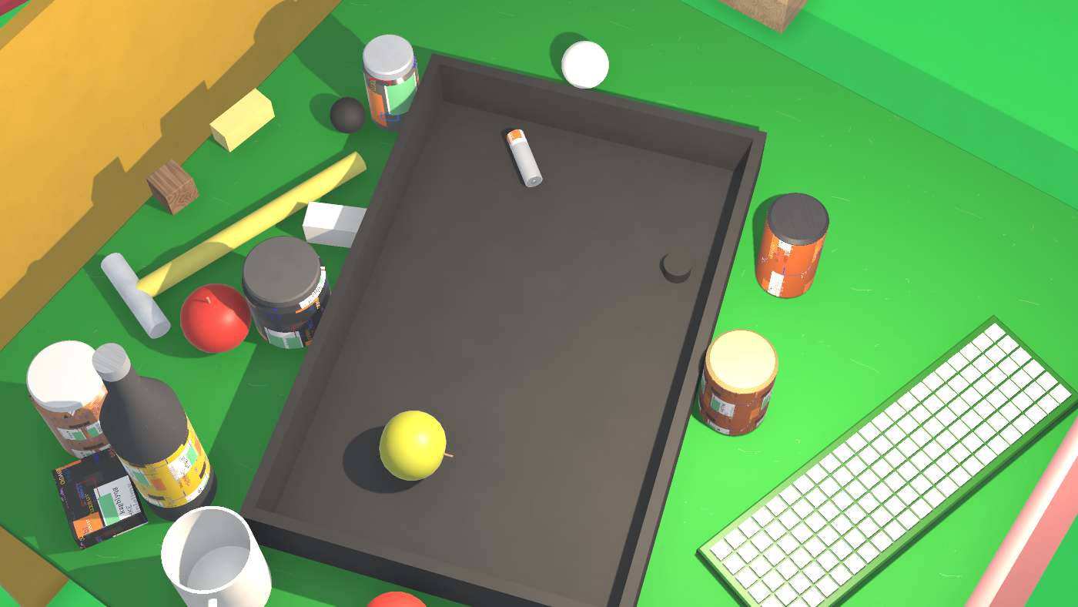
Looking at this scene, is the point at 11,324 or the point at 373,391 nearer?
the point at 373,391

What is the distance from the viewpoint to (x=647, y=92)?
1.893 meters

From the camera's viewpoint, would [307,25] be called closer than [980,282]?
No

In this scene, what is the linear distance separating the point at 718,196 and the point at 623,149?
12.8 centimetres

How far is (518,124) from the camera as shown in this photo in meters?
1.869

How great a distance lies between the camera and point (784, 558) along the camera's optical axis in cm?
159.0

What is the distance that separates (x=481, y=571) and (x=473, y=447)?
0.137m

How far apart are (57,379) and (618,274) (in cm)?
61.5

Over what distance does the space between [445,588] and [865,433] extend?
471mm

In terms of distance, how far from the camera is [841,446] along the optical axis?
5.401ft

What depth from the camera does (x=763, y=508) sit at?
1.613 m

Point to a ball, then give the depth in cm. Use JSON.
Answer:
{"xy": [584, 65], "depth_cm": 185.1}

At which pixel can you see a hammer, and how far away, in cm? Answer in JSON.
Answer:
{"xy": [218, 246], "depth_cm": 176.8}

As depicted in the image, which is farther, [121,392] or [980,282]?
[980,282]

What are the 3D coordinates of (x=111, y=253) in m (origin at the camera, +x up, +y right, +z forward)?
(0.057, -0.489, 1.792)

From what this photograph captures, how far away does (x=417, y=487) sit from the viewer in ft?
5.396

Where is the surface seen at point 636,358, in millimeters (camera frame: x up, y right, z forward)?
(-60, 107, 1715)

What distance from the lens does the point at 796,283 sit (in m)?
1.721

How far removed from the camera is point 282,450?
160.5 cm
